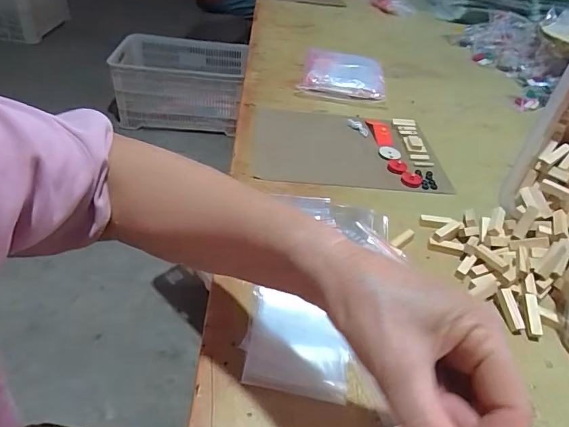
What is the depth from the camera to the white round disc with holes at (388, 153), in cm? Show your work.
Edges: (378, 153), (400, 153)
Real size across the line of sight ~ 3.5 cm
Apparent size = 400 - 378 = 22 px
Focal length ~ 410 px
Depth = focal length * real size / apparent size = 410 * 3.5 / 22 = 65.2 cm
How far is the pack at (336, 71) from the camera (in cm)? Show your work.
Edges: (303, 69), (385, 82)
Real size across the line of sight ~ 17.4 cm
Apparent size = sqrt((385 - 303)**2 + (82 - 69)**2) = 83 px
Depth = focal length * real size / apparent size = 410 * 17.4 / 83 = 86.0 cm
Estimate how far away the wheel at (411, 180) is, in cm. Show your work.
Edges: (400, 179), (422, 179)
Real size across the line of sight ~ 3.1 cm
Apparent size = 422 - 400 = 22 px
Depth = focal length * real size / apparent size = 410 * 3.1 / 22 = 57.8 cm
